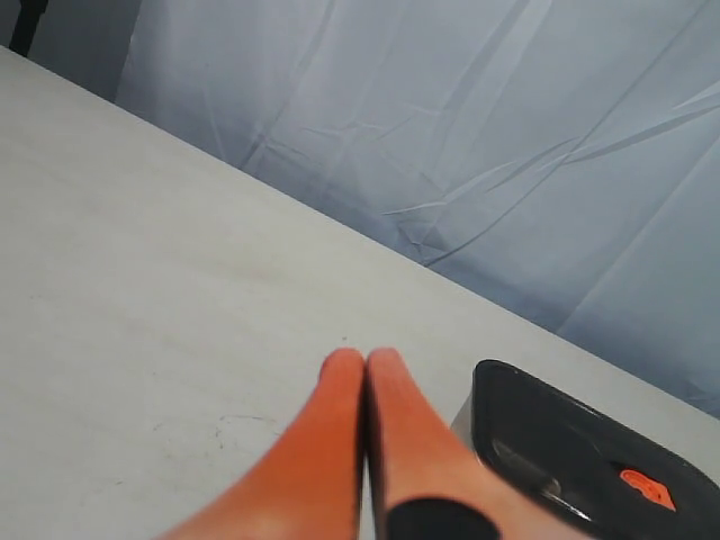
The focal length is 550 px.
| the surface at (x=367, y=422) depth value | 3.9 in |
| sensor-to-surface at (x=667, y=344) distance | 31.6 in |
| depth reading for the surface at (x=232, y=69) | 27.0 in |
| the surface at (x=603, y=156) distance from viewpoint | 27.4 in |
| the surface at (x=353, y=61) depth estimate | 26.4 in |
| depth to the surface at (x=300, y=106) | 27.5 in |
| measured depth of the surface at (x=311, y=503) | 2.6 in |
